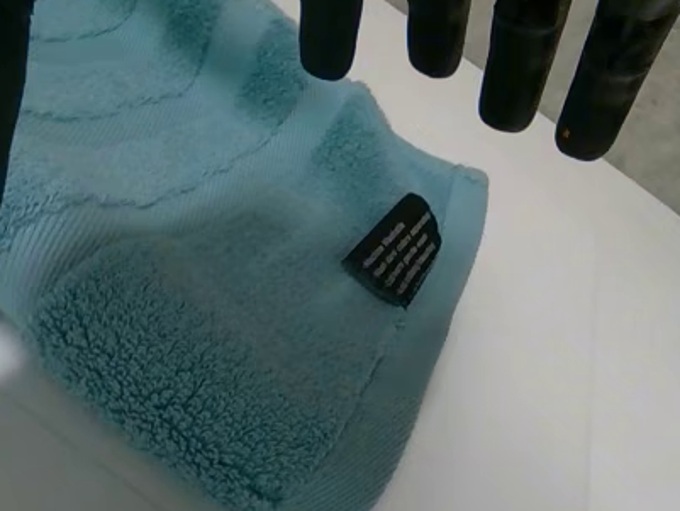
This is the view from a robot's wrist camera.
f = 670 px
distance from camera to the spot at pixel column 465, row 230 = 26.1 centimetres
the black label camera depth = 23.9 centimetres
the spot at pixel column 161, row 153 compared to the spot at pixel column 329, row 450, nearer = The spot at pixel column 329, row 450
